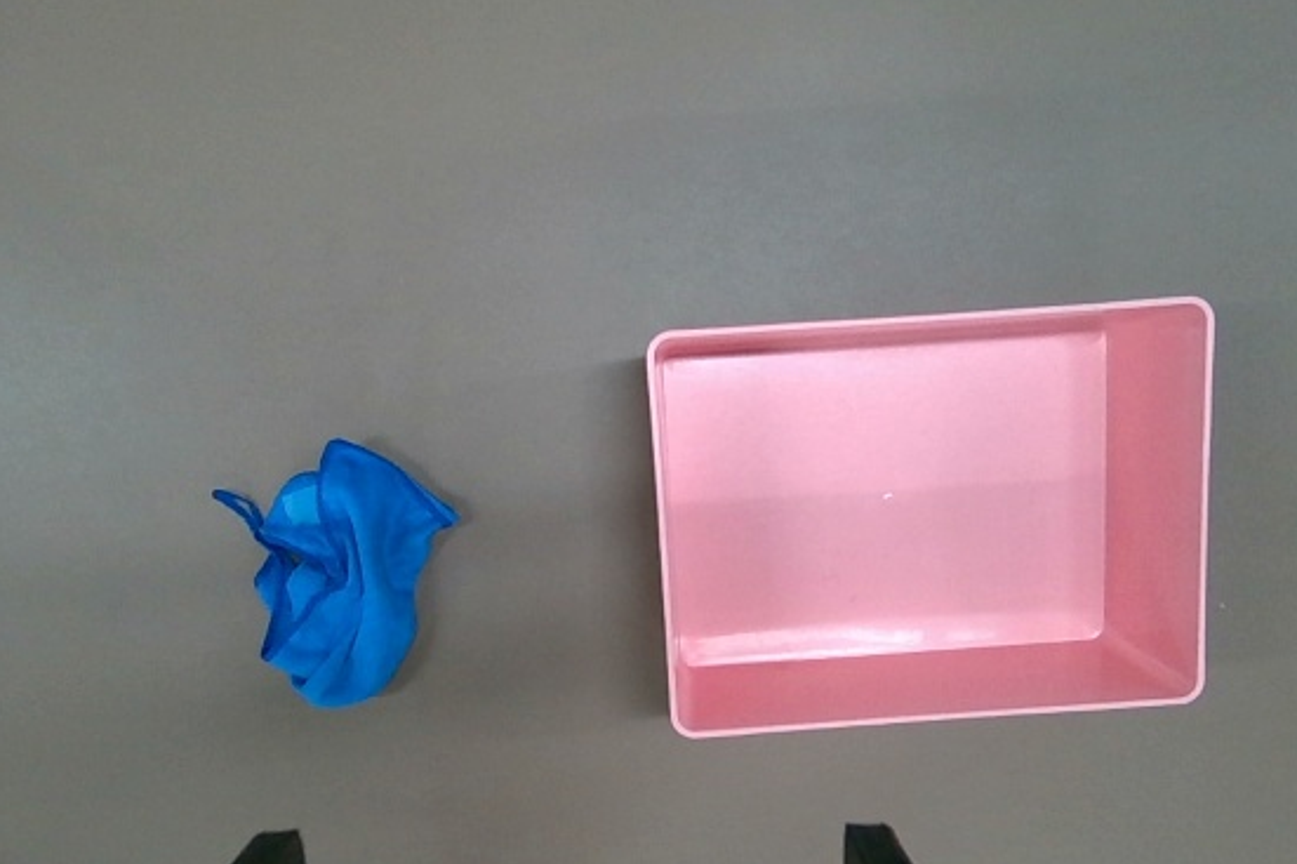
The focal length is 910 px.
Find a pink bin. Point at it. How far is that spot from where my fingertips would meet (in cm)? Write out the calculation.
Where the fingertips would meet: pixel (576, 843), depth ≈ 16.4 cm
Pink bin: pixel (930, 519), depth ≈ 62.0 cm
Forward = object depth - fingertip depth = 62.0 - 16.4 = 45.6 cm
Right of the fingertips ≈ 21.1 cm
Down from the fingertips ≈ -5.5 cm
Distance = √(forward² + right² + down²) = √(45.6² + 21.1² + (-5.5)²) = 50.5 cm
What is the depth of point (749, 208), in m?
0.587
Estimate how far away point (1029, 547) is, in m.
0.623
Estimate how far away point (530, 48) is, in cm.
57.2
